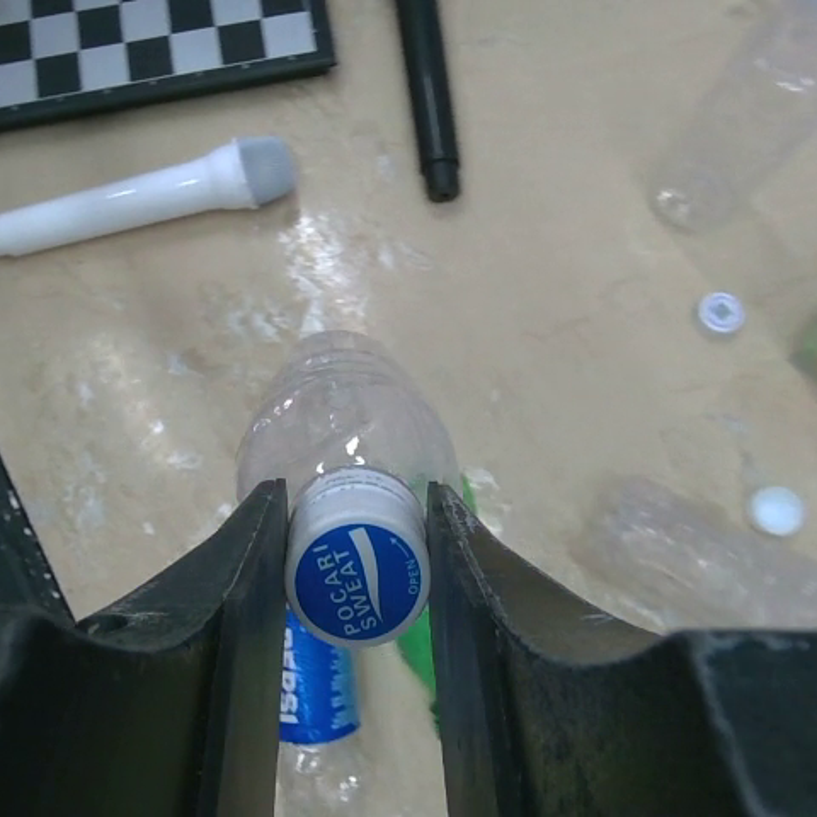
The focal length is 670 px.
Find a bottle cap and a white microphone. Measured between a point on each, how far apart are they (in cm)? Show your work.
Bottle cap: at (356, 557), depth ≈ 12.7 cm
White microphone: at (245, 174), depth ≈ 45.3 cm
Gap in the image plane ≈ 20.8 cm
Depth gap = 45.3 - 12.7 = 32.6 cm
Total distance = √(gap in the image plane² + depth gap²) = √(20.8² + 32.6²) = 38.7 cm
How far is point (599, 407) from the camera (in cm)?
46.0
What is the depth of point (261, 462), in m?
0.172
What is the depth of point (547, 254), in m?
0.483
